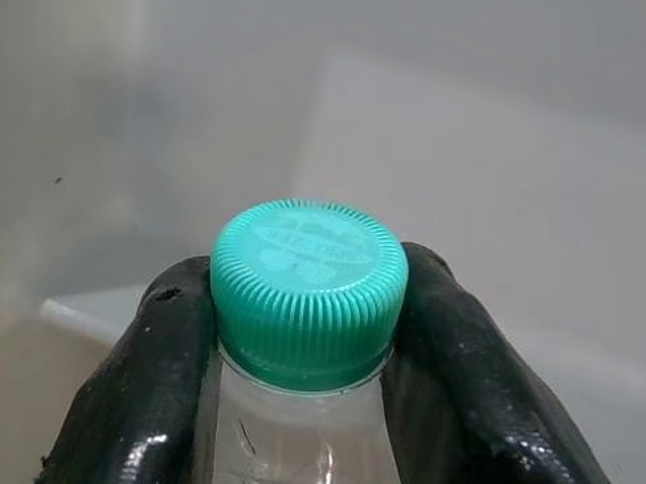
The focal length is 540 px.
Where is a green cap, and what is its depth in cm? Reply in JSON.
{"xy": [310, 274], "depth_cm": 7.7}
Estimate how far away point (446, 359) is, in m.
0.066
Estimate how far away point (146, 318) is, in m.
0.073
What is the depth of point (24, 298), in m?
0.178
